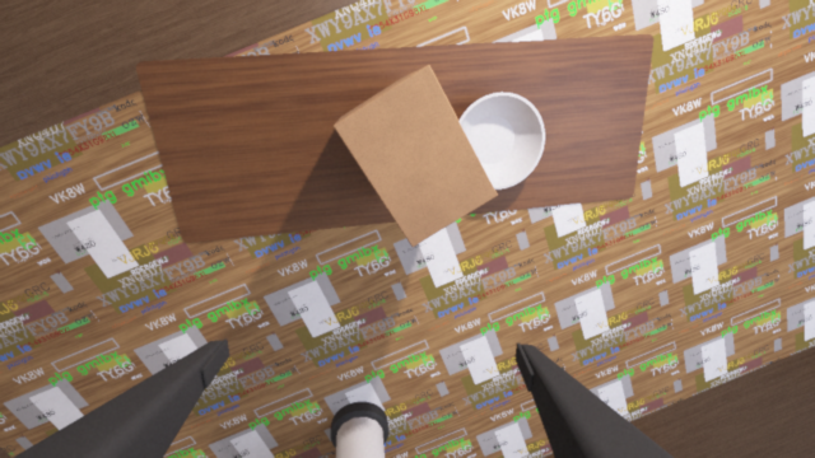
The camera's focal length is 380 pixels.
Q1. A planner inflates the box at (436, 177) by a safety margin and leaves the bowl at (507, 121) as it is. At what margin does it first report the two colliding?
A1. 0.005 metres.

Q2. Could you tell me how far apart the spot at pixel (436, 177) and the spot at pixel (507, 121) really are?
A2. 0.226 metres.

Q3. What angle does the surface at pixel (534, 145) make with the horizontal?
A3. 58 degrees.

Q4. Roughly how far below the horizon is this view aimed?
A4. 70 degrees.

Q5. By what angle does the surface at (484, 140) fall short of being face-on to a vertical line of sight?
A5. 0 degrees.

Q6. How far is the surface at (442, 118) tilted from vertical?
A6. 90 degrees.

